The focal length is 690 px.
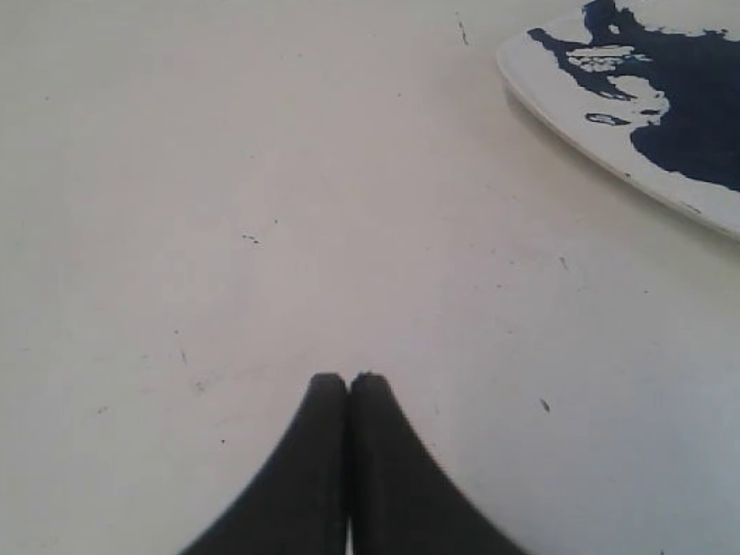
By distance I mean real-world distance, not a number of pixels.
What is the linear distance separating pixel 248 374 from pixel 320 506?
0.194 meters

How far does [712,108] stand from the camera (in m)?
0.383

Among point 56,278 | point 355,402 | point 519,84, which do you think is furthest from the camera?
point 519,84

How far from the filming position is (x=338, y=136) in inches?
14.60

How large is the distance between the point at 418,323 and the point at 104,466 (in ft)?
0.427

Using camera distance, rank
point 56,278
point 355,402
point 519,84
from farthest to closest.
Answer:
1. point 519,84
2. point 56,278
3. point 355,402

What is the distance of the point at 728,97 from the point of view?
0.391 m

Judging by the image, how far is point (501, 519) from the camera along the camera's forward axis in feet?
0.767

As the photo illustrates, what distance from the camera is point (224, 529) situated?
74 mm

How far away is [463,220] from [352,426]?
24.3cm

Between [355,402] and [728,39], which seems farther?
[728,39]

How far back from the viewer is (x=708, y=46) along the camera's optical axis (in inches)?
16.71

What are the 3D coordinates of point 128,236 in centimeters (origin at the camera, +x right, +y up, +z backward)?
(-11.2, 1.9, -31.6)

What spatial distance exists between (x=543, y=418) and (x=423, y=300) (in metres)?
0.068

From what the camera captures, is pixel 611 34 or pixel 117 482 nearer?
pixel 117 482

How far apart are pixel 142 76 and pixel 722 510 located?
1.178 feet

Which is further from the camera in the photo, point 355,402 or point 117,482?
point 117,482

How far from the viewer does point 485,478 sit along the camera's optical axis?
243mm

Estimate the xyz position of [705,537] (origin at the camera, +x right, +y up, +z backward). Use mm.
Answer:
(107, -83, -233)

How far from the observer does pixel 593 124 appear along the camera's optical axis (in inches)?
14.52

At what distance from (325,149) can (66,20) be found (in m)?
0.221

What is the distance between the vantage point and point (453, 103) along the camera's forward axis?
0.395 meters

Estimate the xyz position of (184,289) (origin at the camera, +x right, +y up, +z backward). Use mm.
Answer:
(-80, -5, -295)
